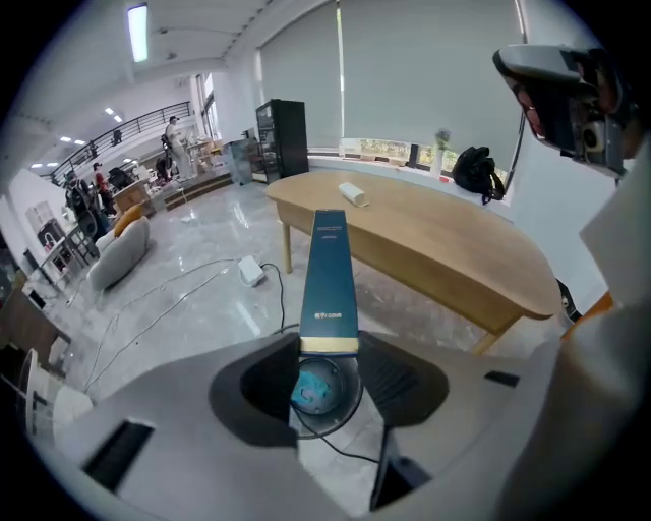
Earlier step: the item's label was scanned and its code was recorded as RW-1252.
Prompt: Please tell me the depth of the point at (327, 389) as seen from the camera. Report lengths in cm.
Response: That's 39.5 cm.

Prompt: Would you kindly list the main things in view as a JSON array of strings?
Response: ["teal box", "gripper", "wooden table", "black backpack", "potted plant", "window blinds", "black cabinet", "grey sofa", "orange cushion", "white box on the floor", "cables", "people", "railing", "ceiling lights"]

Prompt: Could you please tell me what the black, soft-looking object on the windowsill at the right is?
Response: It is a black backpack.

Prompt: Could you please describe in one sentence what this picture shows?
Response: A gripper holds a tall teal box with a gold-coloured band in a bright, open room with a wooden table, a shiny grey floor and people in the background.

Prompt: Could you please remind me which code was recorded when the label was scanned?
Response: RW-1252

